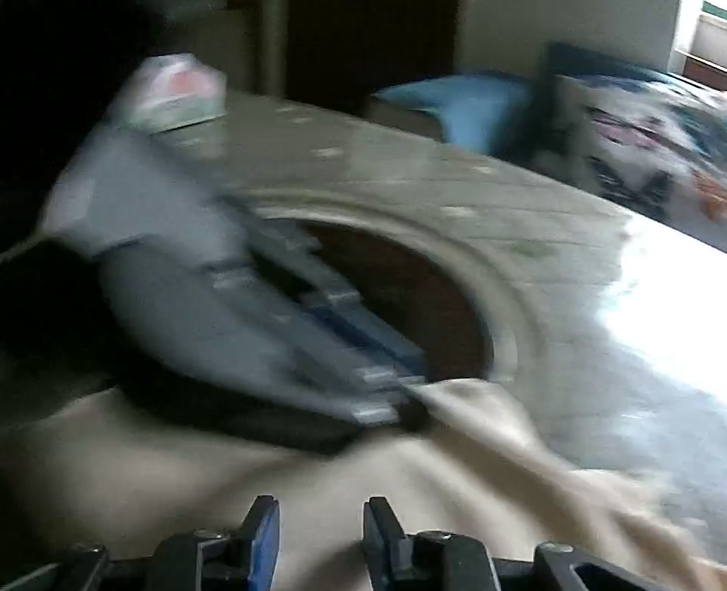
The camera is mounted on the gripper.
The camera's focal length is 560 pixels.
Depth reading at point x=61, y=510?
Close to 0.16m.
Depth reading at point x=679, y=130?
Close to 1.31m.
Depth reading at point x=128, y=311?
Close to 0.11m.
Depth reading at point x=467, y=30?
Close to 1.91m.
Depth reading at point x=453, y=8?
Close to 1.99m.
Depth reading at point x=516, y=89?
Close to 1.61m.
